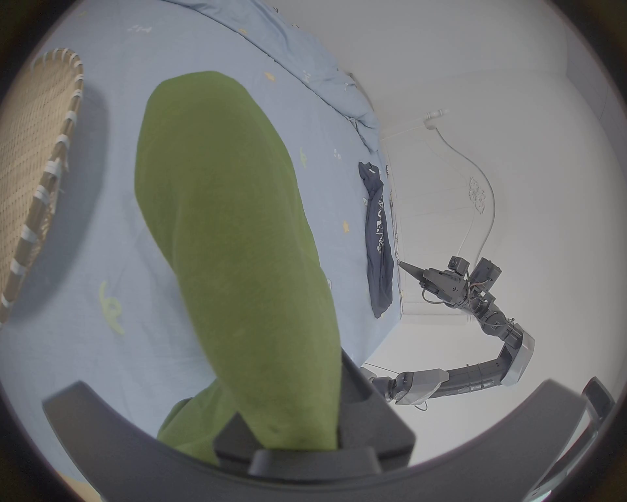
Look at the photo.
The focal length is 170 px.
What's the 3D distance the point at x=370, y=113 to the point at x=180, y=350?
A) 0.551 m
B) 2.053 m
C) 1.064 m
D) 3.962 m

C)

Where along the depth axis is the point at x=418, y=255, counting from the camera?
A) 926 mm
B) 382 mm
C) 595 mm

A)

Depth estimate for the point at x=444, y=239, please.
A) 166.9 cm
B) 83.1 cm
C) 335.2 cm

B)

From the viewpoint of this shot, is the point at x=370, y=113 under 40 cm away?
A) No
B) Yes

A)

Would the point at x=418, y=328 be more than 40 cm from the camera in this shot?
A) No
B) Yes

B)

